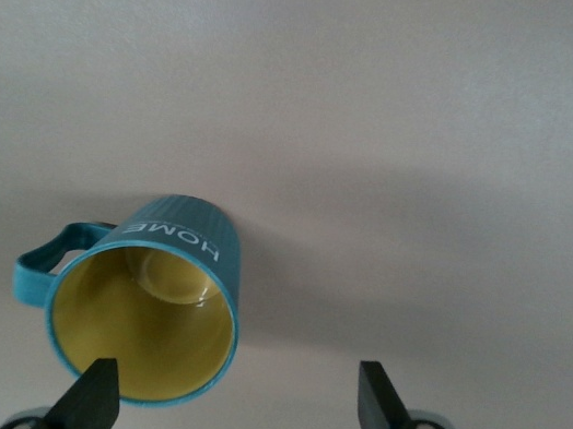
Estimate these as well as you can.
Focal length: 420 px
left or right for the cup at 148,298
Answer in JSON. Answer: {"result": "left"}
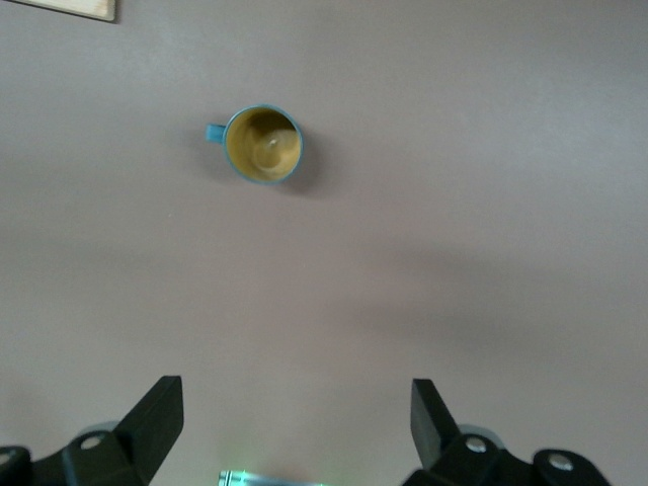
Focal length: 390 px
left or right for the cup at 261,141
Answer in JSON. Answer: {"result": "left"}
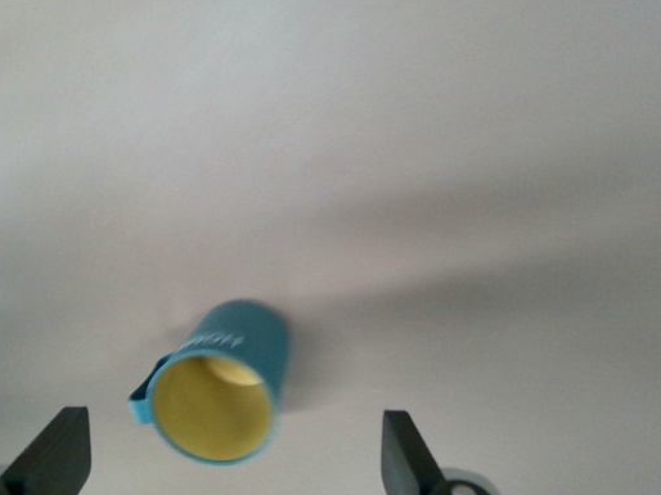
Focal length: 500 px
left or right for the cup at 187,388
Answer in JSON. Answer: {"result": "left"}
